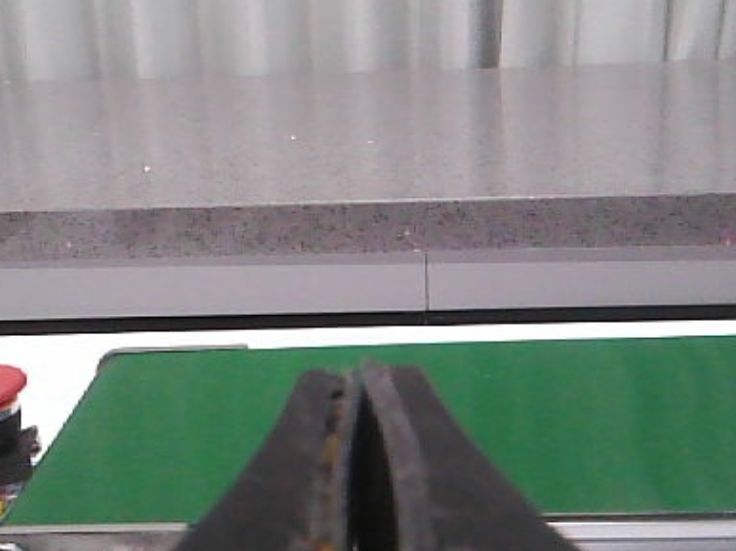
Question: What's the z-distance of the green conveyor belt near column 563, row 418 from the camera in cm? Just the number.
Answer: 41.7

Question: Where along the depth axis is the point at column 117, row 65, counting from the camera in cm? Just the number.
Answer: 119.7

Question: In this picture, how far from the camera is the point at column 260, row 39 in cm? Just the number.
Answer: 119.7

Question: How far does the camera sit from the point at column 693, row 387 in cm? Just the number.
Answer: 43.7

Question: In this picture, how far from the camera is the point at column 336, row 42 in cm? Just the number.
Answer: 119.7

